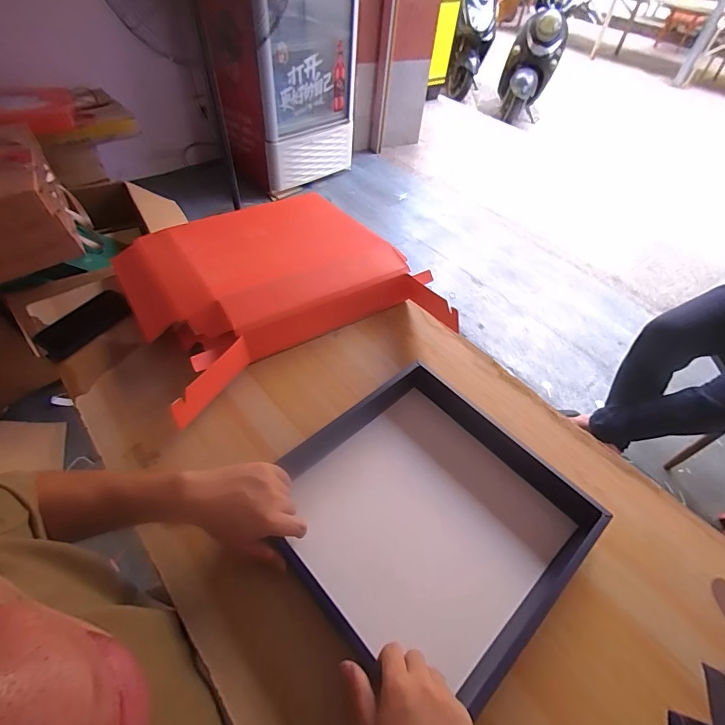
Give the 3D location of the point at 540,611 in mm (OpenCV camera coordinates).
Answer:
(199, 277, 448)

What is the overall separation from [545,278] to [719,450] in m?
1.189

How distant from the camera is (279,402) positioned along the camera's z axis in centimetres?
66.8

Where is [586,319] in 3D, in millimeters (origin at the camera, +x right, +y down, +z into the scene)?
(1220, -235, 2189)

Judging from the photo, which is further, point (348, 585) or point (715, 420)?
point (715, 420)

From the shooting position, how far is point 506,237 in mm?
2673

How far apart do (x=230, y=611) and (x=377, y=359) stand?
456 mm

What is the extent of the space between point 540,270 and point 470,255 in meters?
0.441

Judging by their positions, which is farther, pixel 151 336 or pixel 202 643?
pixel 151 336

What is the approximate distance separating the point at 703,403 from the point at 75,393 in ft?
5.399

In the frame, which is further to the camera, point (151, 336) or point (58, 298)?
point (58, 298)

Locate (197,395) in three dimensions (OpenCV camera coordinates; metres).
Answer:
(-0.251, 0.050, 0.609)

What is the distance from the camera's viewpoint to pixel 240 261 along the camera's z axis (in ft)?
2.598

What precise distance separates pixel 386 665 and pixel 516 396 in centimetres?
47.9

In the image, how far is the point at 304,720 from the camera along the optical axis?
404 mm

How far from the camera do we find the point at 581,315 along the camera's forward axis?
220.2cm

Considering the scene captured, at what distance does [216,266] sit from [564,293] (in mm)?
2109

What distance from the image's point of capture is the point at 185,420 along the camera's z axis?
598 millimetres

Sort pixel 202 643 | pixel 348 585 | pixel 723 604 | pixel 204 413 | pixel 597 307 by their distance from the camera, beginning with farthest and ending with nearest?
pixel 597 307, pixel 204 413, pixel 348 585, pixel 202 643, pixel 723 604

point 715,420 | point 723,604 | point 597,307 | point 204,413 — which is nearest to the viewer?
point 723,604

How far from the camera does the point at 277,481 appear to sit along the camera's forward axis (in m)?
0.496

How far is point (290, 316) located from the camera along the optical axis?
72.1 centimetres

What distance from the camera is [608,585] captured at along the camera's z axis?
1.671 feet
